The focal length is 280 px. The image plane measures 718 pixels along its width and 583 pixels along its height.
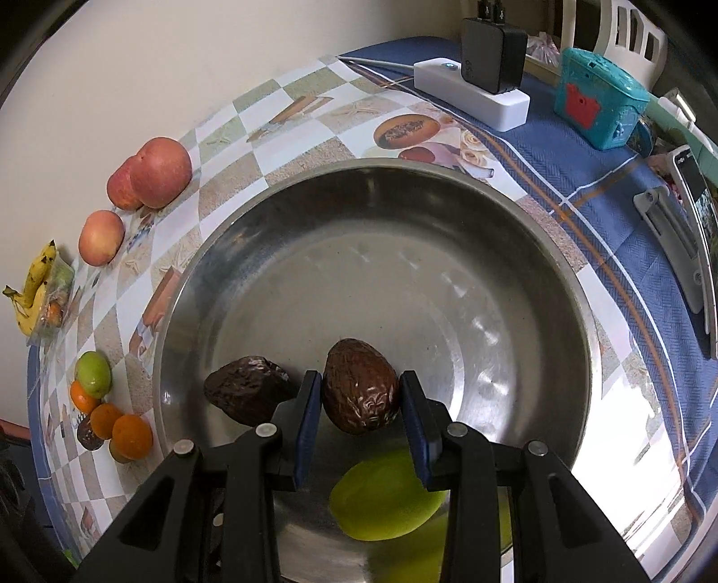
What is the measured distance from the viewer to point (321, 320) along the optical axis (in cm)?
15.3

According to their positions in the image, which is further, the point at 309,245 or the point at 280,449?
the point at 309,245

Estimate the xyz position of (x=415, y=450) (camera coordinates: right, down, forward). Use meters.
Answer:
(0.019, 0.048, 0.082)

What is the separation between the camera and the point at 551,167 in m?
0.143

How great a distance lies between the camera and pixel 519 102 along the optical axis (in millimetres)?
150

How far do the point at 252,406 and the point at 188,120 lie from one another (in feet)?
1.367

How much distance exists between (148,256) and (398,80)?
32.1 cm

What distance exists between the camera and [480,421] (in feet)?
0.386

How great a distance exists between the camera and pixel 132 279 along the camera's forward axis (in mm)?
206

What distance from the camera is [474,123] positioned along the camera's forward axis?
181mm

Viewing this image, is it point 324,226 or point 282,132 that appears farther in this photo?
point 282,132

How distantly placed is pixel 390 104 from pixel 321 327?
0.649 feet

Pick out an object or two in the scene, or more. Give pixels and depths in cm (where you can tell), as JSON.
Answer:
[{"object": "dark brown avocado", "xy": [360, 396], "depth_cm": 10.4}, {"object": "teal toy", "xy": [596, 102]}, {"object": "green fruit", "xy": [386, 497], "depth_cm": 8.6}, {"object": "phone", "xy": [699, 211]}, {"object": "charger", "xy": [475, 95], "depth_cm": 16.3}]

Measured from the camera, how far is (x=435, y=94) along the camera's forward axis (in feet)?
0.660

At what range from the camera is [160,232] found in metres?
0.216

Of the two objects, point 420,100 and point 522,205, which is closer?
point 522,205

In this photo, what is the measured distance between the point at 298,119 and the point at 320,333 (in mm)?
225

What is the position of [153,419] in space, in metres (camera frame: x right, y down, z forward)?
(-0.160, 0.087, 0.159)
